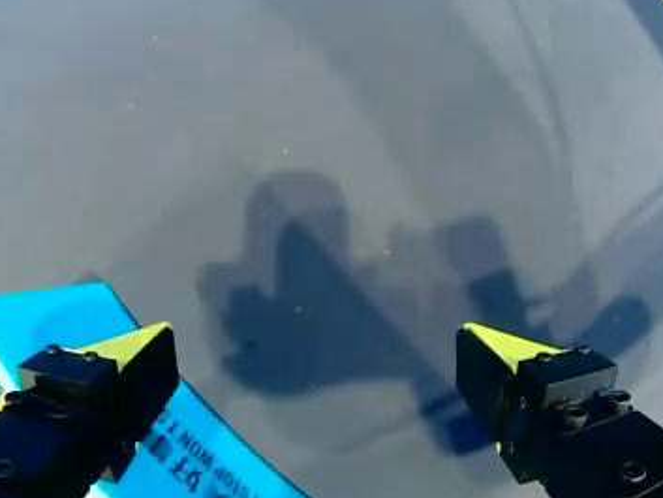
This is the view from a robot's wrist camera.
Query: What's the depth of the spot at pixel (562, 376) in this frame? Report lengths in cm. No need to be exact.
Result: 7 centimeters.
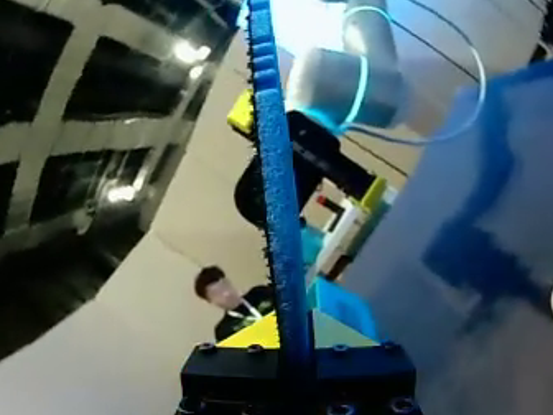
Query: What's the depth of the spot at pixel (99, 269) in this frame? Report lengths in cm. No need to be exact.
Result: 554 centimeters.
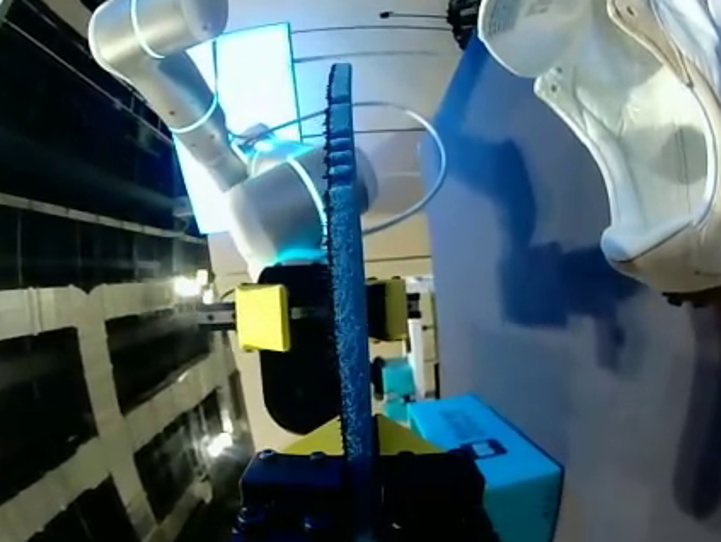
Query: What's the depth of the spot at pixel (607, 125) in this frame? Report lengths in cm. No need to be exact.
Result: 16 centimeters.
